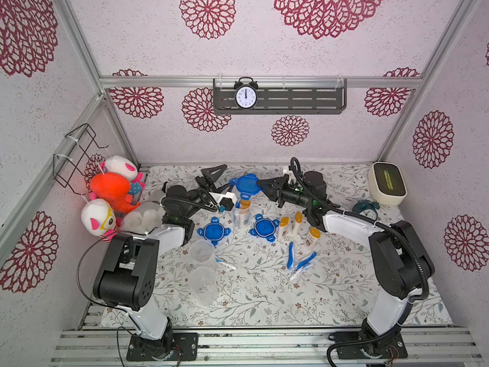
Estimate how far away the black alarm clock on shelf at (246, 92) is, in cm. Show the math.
Real size ~ 12.6 cm
Endpoints: (246, 76), (246, 109)
Size in the image = 109 - 76 = 33 px
Focal length ~ 260 px
Distance from the camera = focal length * real size / size in the image = 260 * 12.6 / 33 = 99.3 cm
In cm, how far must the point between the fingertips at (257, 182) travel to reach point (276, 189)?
9.9
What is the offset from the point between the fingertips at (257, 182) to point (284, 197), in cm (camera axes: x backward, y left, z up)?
6.2, -8.0, -4.6
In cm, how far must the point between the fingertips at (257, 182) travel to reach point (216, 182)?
15.3
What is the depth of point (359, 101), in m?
1.04
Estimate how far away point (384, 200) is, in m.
1.05
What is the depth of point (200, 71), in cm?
93.6
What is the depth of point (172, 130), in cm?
113.4
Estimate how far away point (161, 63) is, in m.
0.91
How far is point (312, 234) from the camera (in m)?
0.89
